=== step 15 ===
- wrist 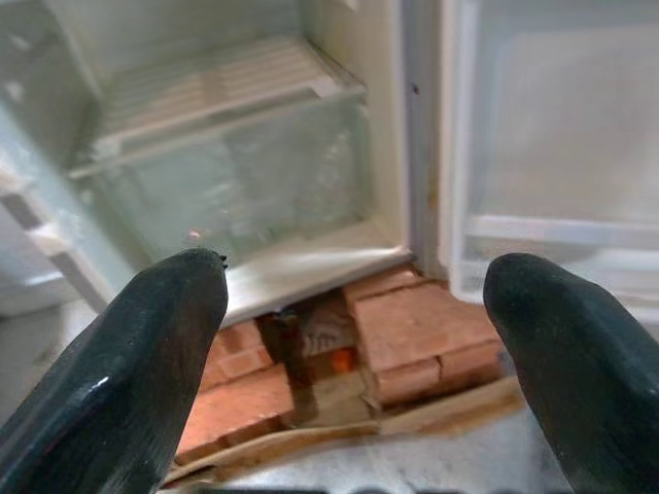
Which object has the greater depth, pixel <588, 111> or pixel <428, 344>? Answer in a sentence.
The more distant is pixel <428, 344>.
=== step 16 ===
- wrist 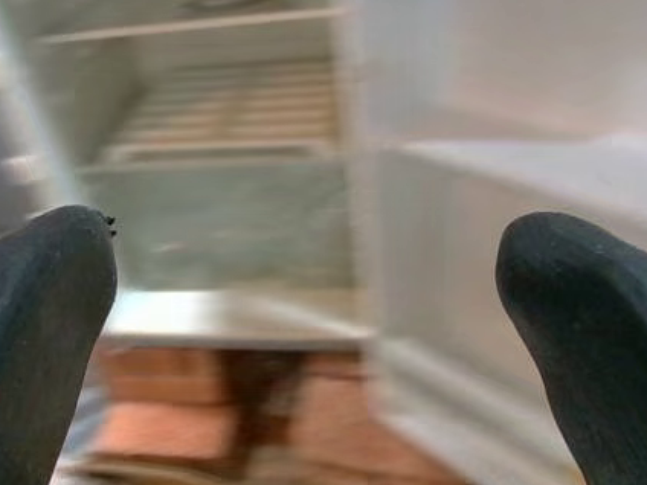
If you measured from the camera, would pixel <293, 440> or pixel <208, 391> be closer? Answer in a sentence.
Pixel <293, 440> sits closer.
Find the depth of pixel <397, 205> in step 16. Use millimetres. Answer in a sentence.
Pixel <397, 205> in step 16 sits about 521 millimeters away.
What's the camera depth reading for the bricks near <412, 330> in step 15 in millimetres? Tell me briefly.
Somewhere near 602 millimeters.
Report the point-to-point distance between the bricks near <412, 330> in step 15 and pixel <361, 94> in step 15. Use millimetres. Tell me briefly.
About 329 millimeters.
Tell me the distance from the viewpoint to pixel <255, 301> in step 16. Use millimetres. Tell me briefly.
Depth: 900 millimeters.
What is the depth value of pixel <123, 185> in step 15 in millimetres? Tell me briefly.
Estimated at 521 millimeters.
